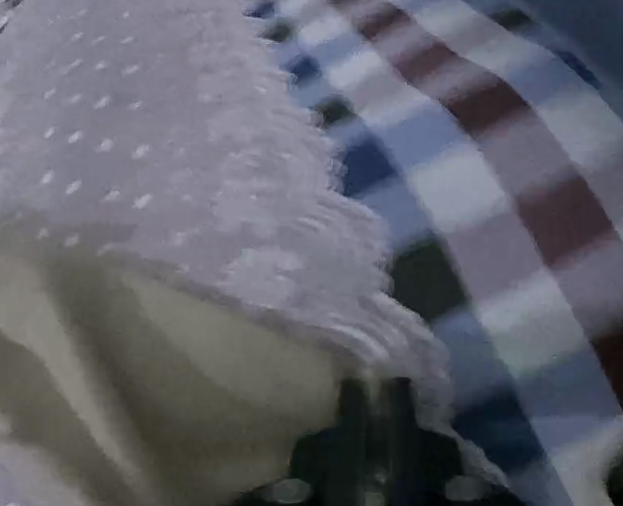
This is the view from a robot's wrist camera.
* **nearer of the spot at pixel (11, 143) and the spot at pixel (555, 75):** The spot at pixel (555, 75)
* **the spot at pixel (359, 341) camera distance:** 14.9 cm
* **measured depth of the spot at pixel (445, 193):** 16.2 cm
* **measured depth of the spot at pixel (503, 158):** 15.8 cm
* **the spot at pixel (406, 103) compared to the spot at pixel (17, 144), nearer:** The spot at pixel (406, 103)
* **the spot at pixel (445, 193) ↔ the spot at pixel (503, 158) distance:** 2.4 cm
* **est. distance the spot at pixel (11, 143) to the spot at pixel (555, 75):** 34.3 cm
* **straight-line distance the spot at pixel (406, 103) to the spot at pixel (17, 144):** 27.3 cm
